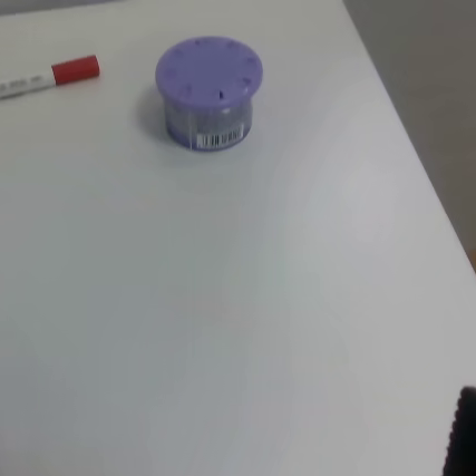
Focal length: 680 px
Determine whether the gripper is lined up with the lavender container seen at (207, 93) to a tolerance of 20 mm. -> no
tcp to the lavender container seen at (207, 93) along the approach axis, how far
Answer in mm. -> 376 mm
